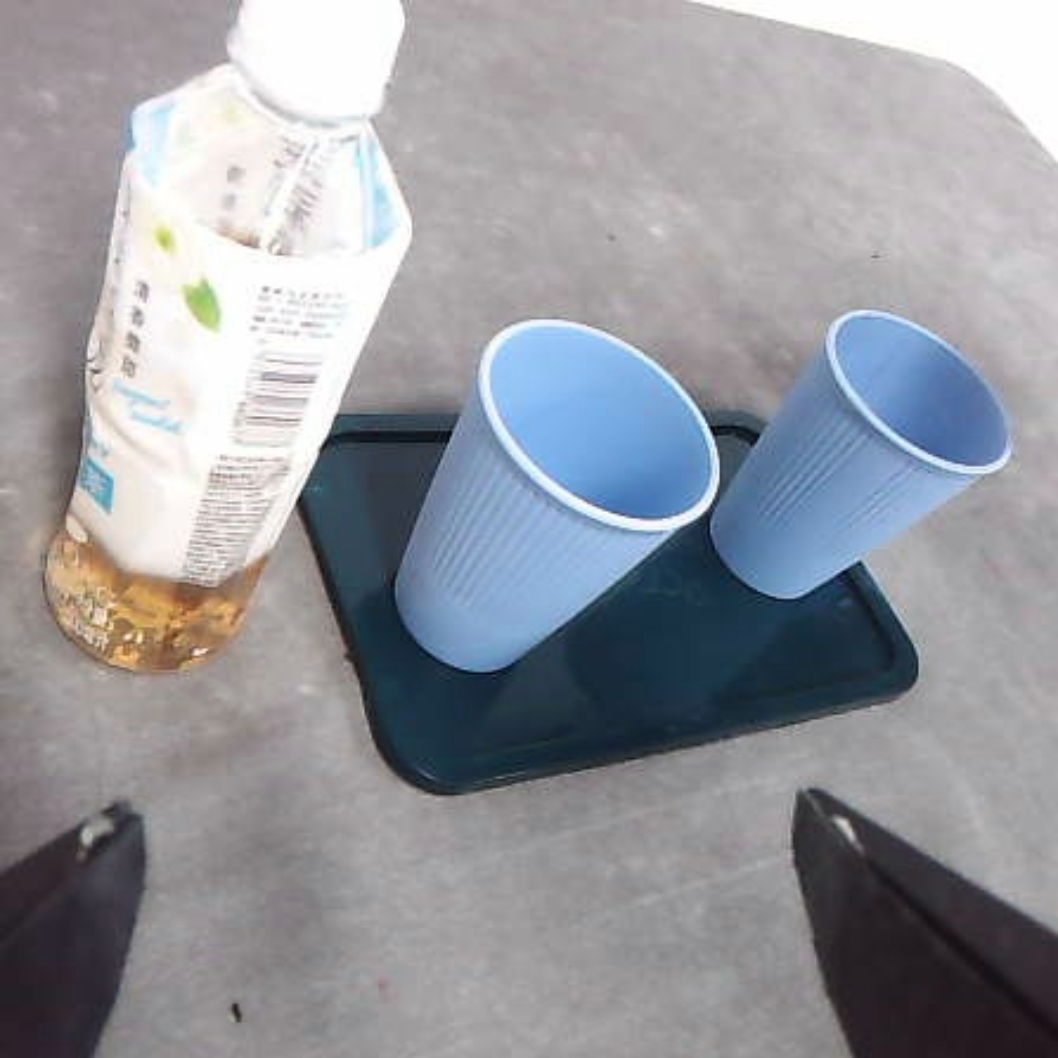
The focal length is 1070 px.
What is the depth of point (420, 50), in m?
0.660
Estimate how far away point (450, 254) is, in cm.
55.5
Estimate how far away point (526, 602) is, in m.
0.358
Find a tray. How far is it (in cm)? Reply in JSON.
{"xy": [682, 656], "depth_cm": 45.4}
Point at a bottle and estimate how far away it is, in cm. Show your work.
Pixel: (261, 226)
Edge pixels: (100, 302), (358, 353)
Size in the image = √((358 − 100)² + (353 − 302)²) = 263 px
True size ≈ 6.1 cm
Distance from the camera = focal length × true size ÷ size in the image = 1070 × 6.1 ÷ 263 = 24.8 cm
